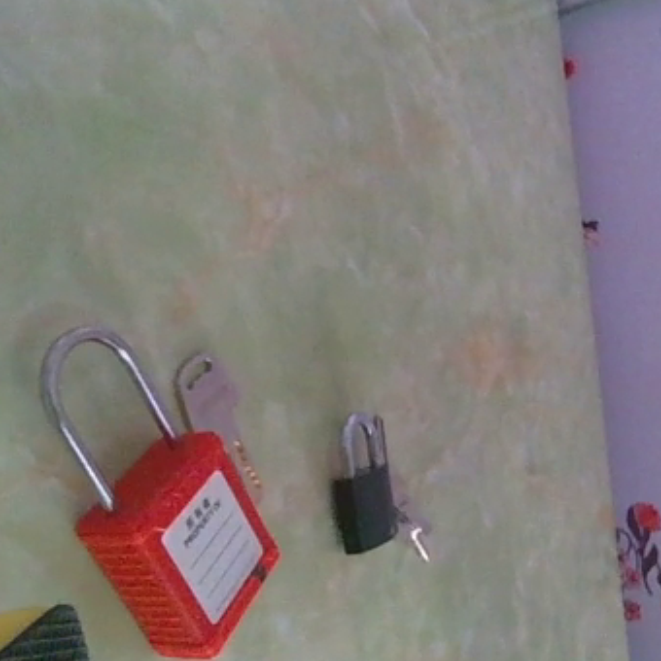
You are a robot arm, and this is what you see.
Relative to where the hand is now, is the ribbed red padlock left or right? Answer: Left, I think.
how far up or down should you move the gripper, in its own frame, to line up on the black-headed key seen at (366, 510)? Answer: Shift 11.5 cm down.
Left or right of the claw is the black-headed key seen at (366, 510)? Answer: Left, that's it.
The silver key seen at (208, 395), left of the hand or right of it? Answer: Pretty sure it's left.
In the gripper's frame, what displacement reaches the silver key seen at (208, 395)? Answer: It's 6.1 cm left, 4.9 cm down and 12.6 cm forward.
